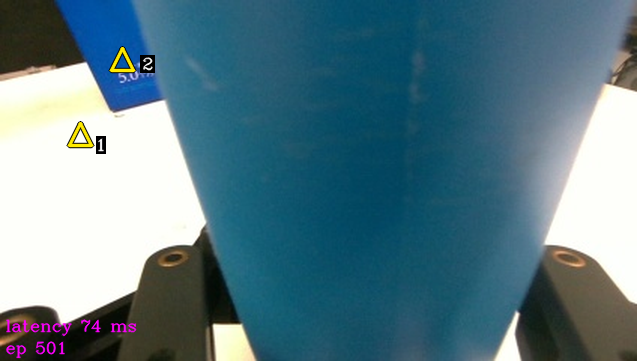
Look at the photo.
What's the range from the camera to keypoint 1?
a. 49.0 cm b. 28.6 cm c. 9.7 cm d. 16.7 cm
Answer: b
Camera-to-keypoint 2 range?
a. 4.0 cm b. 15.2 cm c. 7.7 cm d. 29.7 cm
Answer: d
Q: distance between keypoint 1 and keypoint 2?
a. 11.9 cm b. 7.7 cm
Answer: b
